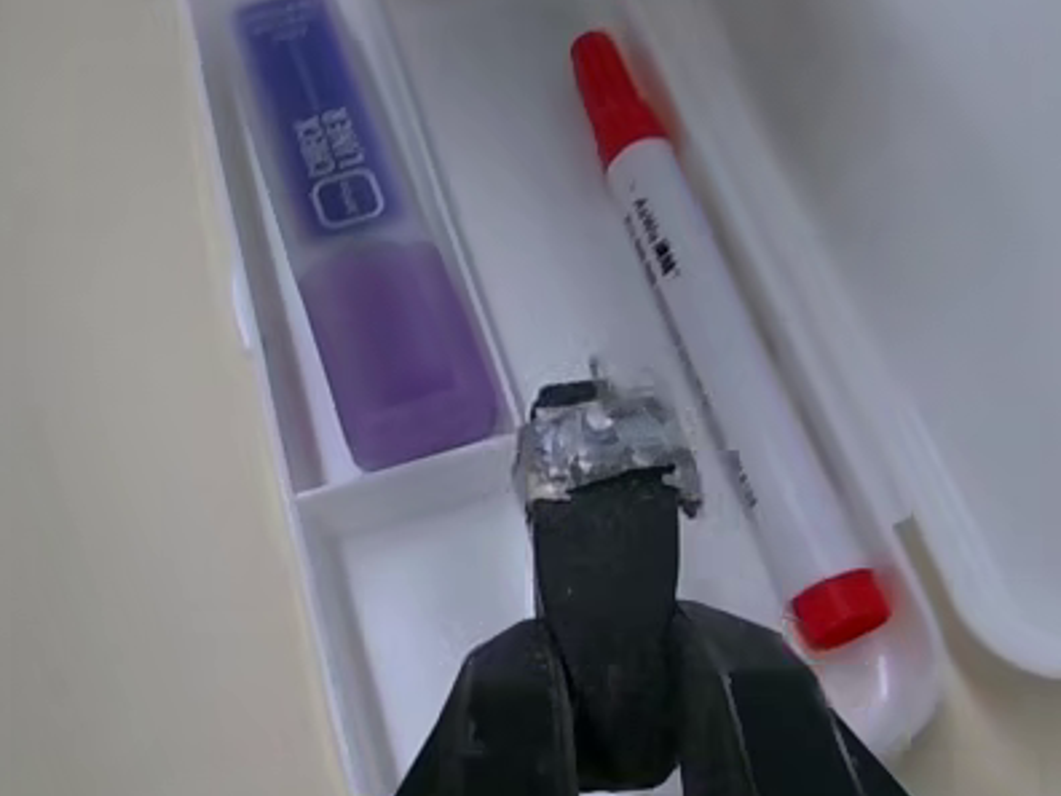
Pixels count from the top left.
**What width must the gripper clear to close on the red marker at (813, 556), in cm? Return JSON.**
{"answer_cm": 1.3}

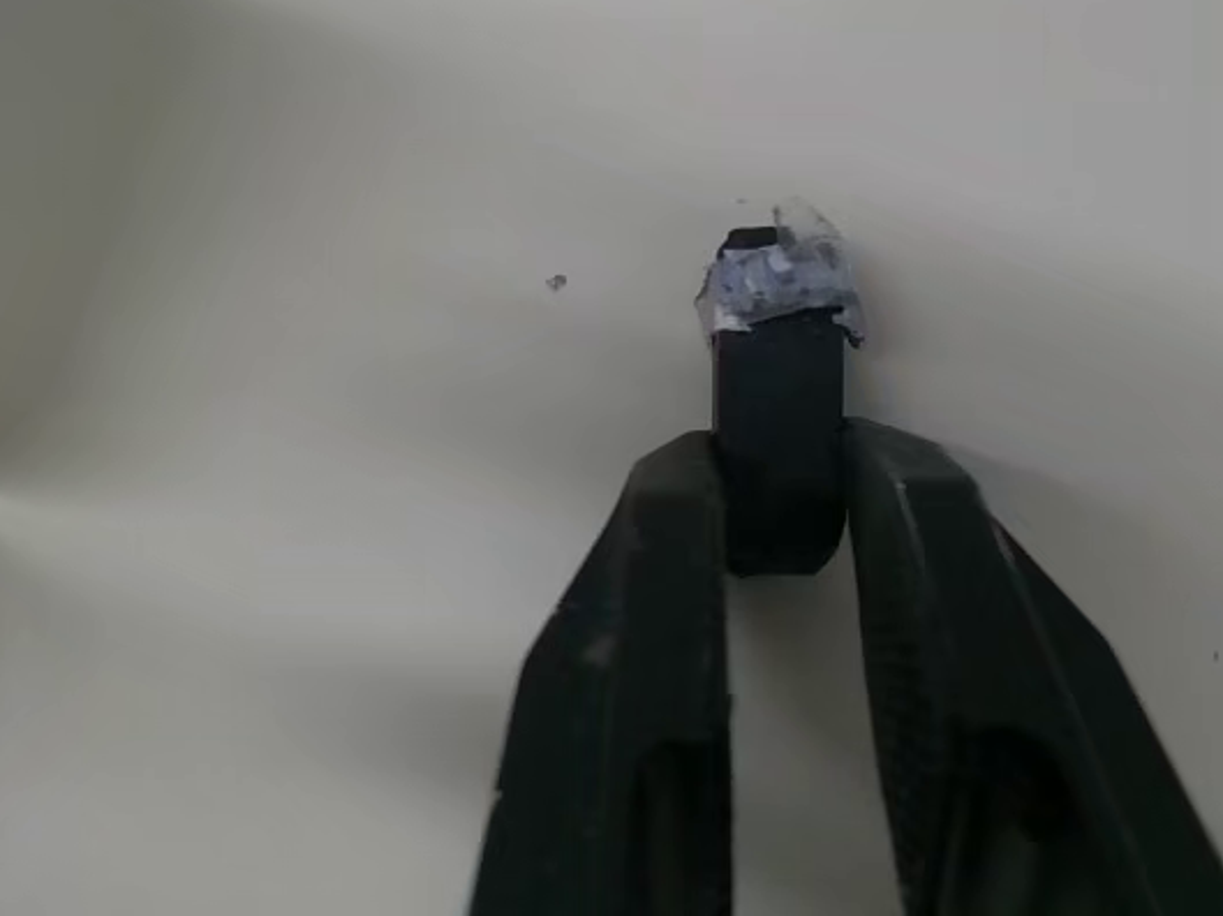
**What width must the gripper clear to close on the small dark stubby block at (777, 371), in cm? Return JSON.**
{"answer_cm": 1.3}

